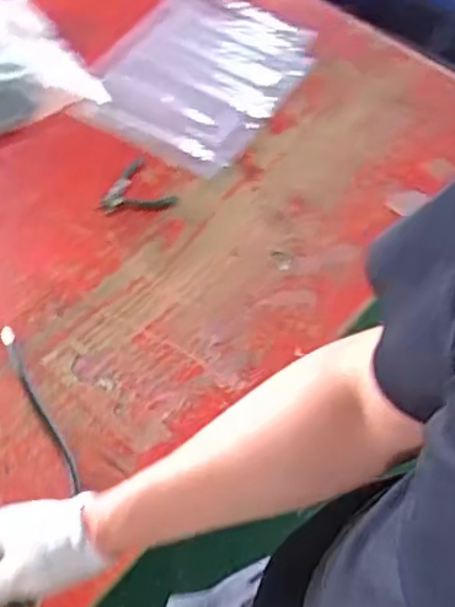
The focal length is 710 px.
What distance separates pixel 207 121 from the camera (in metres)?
1.19

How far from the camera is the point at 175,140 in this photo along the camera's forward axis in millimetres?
1158

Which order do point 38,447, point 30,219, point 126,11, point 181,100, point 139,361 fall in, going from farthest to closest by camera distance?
point 126,11 → point 181,100 → point 30,219 → point 139,361 → point 38,447

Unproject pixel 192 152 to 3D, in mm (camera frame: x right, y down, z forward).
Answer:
(-60, -229, 1151)

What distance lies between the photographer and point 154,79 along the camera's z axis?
1215 millimetres

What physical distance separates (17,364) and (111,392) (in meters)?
0.12

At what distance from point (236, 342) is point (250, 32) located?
2.202 ft

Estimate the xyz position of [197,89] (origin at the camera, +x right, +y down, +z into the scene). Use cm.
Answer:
(-5.7, -34.9, 124.2)

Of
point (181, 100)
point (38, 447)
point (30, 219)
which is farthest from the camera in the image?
point (181, 100)

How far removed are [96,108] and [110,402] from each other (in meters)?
0.52

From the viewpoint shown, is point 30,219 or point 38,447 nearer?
point 38,447

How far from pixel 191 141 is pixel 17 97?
274 millimetres

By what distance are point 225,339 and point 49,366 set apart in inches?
9.09

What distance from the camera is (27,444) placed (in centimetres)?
80.5

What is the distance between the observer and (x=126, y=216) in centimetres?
104.0

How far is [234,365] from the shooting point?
0.92 meters

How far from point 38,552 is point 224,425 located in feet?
0.57

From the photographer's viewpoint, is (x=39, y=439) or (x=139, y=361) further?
(x=139, y=361)

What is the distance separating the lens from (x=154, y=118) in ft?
3.85

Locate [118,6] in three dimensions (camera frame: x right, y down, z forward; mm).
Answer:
(-199, -517, 1320)

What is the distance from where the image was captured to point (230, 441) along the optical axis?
0.54 m

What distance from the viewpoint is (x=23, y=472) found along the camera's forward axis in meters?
0.79

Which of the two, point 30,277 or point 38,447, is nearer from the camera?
point 38,447
